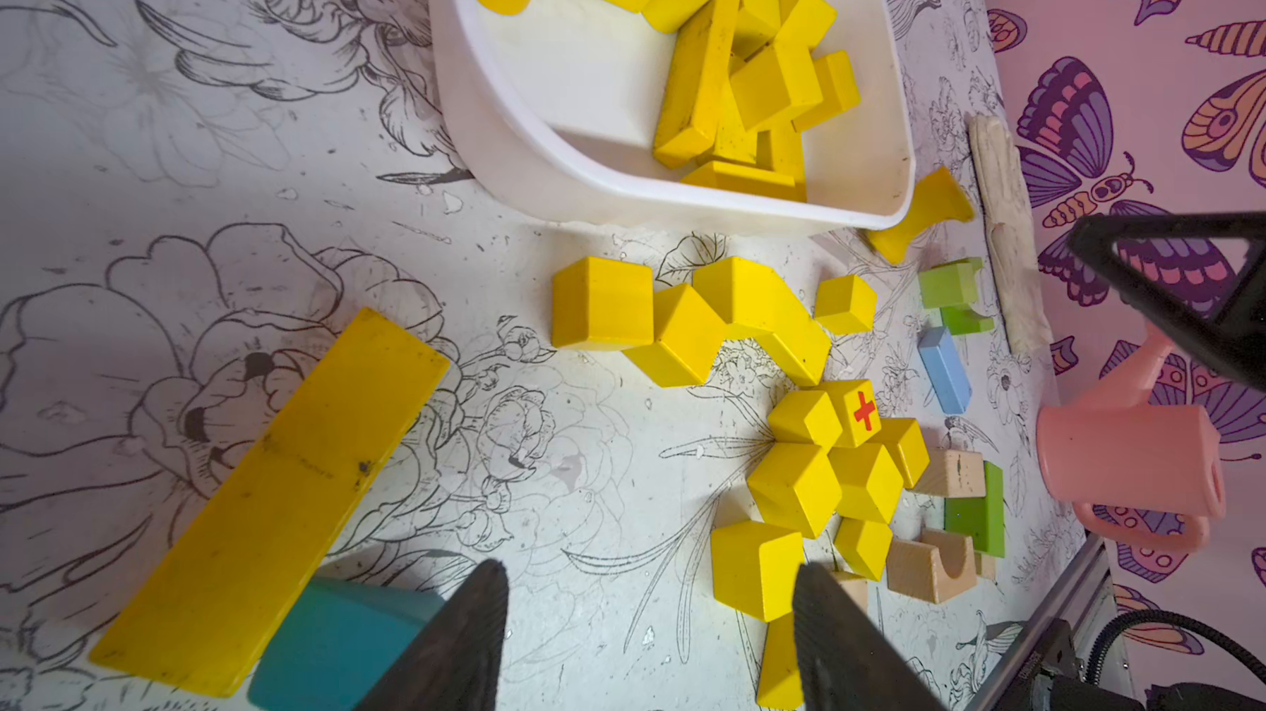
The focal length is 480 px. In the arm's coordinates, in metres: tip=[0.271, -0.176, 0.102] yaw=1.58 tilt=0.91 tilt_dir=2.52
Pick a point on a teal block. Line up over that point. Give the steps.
Teal block: pixel (350, 626)
Going straight down, the gripper lands at: (495, 524)
Error right in the picture ≈ -0.042 m
Error up in the picture ≈ -0.018 m
Picture right, in the arm's axes = (cos(yaw), sin(yaw)) = (cos(1.58), sin(1.58)) = (-0.009, 1.000)
Picture up, in the arm's axes = (-sin(yaw), cos(yaw)) = (-1.000, -0.009)
Move = error right × picture right + error up × picture up = -0.042 × (-0.009, 1.000) + (-0.018) × (-1.000, -0.009) = (0.018, -0.042) m
New position = tip + move = (0.271, -0.176) + (0.018, -0.042) = (0.289, -0.218) m
Distance to move = √(0.018² + (-0.042)²) = 0.046 m
Already lined up (within 0.02 m)? 0.046 ≥ 0.02, so no
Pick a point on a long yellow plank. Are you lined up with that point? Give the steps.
Long yellow plank: pixel (190, 635)
Going straight down, the gripper lands at: (495, 524)
Error right in the picture ≈ -0.074 m
Error up in the picture ≈ -0.013 m
Picture right, in the arm's axes = (cos(yaw), sin(yaw)) = (cos(1.58), sin(1.58)) = (-0.009, 1.000)
Picture up, in the arm's axes = (-sin(yaw), cos(yaw)) = (-1.000, -0.009)
Move = error right × picture right + error up × picture up = -0.074 × (-0.009, 1.000) + (-0.013) × (-1.000, -0.009) = (0.014, -0.074) m
New position = tip + move = (0.271, -0.176) + (0.014, -0.074) = (0.285, -0.250) m
Distance to move = √(0.014² + (-0.074)²) = 0.075 m
Lined up (within 0.02 m)? 0.075 ≥ 0.02, so no
